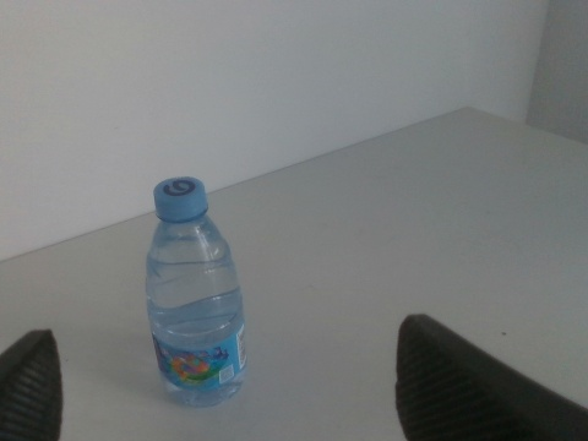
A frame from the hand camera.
How much is the width of the bottle in meters? Leave out the unit.
0.062
i need the depth for the bottle
Report lengths in meters. Leave out the unit.
0.351
